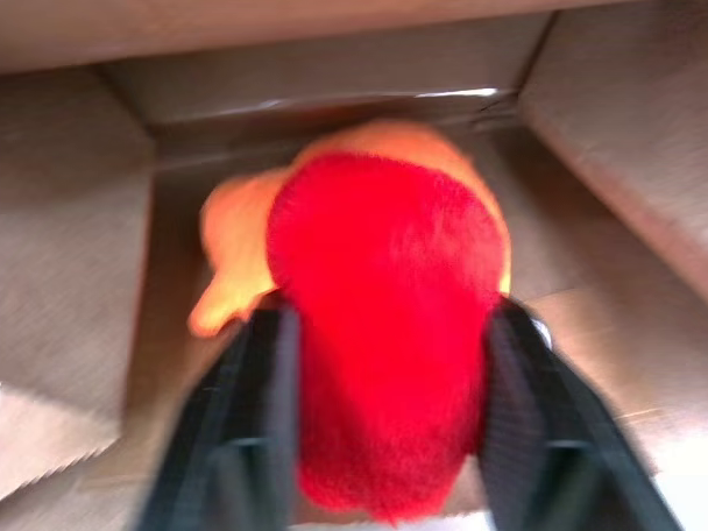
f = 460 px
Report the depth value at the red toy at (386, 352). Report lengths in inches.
2.9 inches
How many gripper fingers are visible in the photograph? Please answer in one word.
Two
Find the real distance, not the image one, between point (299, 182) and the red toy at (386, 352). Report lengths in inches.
1.5 inches
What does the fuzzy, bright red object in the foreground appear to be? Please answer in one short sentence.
It appears to be a soft plush toy.
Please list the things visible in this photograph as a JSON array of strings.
["red plush object", "orange plush object", "cardboard box", "dark gripper fingers"]
